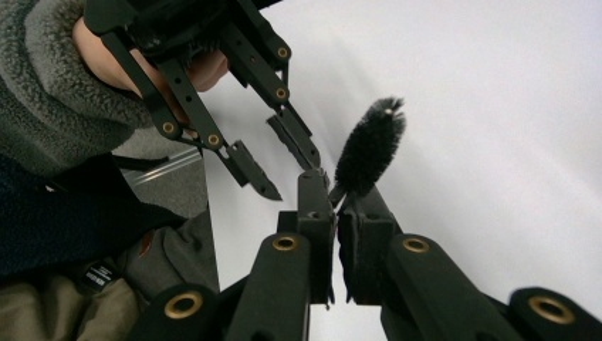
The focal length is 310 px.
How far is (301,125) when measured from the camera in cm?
17.8

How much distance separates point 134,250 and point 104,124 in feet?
0.641

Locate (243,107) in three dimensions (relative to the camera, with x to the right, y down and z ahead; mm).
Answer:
(-60, -68, 329)

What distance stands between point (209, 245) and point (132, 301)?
9.3 cm

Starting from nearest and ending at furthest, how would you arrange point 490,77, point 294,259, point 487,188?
point 294,259 < point 487,188 < point 490,77

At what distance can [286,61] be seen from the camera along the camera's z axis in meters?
0.175

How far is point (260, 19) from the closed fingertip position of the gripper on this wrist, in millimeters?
111

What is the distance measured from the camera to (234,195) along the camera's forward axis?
265mm

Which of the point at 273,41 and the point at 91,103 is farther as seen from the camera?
the point at 91,103

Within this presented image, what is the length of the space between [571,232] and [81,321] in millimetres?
389

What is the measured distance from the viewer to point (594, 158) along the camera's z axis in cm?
19.3

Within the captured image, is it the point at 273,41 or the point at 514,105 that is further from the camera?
the point at 514,105

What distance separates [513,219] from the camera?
0.188 meters

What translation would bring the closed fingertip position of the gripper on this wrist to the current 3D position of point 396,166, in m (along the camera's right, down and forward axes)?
(0.064, -0.012, 0.121)

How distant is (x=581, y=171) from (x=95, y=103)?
32.7 cm

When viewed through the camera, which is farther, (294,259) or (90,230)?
(90,230)

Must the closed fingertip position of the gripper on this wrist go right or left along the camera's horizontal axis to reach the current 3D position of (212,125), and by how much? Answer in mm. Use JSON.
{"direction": "left", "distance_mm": 55}

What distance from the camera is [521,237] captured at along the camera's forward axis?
0.593ft

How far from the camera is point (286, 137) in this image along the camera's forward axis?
0.178 meters

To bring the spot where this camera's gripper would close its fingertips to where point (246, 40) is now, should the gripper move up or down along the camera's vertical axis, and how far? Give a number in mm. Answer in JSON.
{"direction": "up", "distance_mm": 79}

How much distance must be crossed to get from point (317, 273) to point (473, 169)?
0.179 meters

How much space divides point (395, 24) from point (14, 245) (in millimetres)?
437

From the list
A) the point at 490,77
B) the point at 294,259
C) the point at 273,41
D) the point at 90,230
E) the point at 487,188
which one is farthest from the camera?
the point at 90,230

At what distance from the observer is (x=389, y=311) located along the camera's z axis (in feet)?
0.234

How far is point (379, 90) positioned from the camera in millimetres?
283

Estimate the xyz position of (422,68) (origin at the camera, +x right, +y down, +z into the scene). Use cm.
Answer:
(11.3, -9.4, 28.2)

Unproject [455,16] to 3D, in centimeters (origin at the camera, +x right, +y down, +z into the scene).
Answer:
(15.7, -15.6, 30.8)
